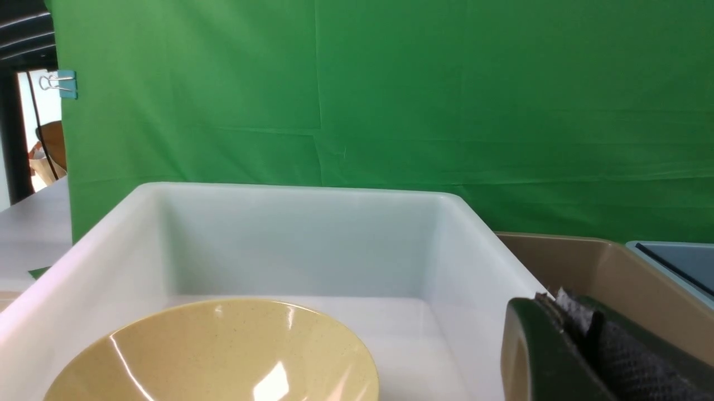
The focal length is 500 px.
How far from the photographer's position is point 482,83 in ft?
2.162

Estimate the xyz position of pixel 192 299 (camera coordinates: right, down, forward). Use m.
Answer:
(-0.224, 0.124, 0.676)

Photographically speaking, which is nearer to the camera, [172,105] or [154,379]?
[154,379]

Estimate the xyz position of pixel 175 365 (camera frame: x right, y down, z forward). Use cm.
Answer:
(-15.7, 13.5, 43.2)

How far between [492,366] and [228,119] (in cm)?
44.9

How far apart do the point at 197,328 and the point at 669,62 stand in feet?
2.114

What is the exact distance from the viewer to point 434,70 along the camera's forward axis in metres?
0.655

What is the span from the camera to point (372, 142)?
68.5 cm

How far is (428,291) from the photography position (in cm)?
68.5

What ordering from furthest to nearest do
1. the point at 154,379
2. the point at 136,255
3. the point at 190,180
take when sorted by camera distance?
the point at 190,180, the point at 136,255, the point at 154,379

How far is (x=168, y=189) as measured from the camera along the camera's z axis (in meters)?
0.651

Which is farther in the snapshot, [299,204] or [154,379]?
[299,204]

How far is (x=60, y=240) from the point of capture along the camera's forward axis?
83.8 centimetres

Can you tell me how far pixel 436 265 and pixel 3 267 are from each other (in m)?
0.624

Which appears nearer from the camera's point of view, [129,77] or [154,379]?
[154,379]

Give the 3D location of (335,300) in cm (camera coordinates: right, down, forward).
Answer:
(-3.3, 12.8, 68.7)

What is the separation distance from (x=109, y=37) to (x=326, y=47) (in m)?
0.274

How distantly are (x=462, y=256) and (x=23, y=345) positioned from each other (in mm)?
418

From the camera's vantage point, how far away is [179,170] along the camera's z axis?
69.4cm

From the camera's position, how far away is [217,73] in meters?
0.656

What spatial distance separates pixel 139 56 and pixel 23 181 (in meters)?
1.102

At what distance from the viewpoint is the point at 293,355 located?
0.446 meters

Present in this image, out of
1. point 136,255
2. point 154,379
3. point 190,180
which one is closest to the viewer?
point 154,379
